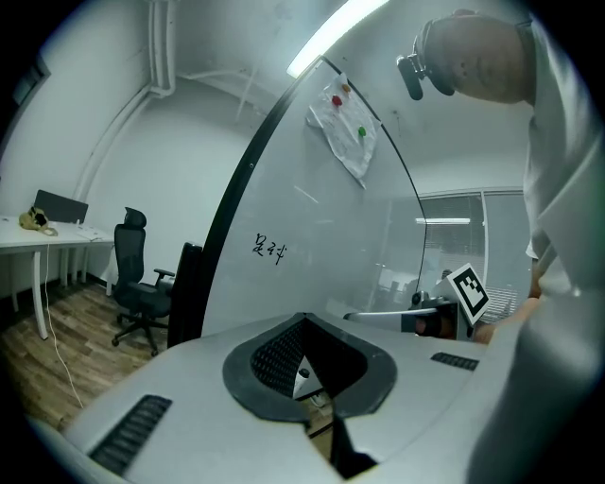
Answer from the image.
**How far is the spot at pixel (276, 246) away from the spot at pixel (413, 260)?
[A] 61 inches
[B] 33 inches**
[B] 33 inches

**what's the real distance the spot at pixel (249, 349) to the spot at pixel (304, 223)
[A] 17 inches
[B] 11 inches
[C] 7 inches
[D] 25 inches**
[C] 7 inches

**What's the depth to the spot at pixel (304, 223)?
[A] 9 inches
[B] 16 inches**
[A] 9 inches

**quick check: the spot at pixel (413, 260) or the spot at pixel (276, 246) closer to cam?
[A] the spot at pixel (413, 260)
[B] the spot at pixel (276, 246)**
[B] the spot at pixel (276, 246)

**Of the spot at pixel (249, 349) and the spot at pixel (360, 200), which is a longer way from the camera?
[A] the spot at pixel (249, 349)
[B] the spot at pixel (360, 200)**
[B] the spot at pixel (360, 200)

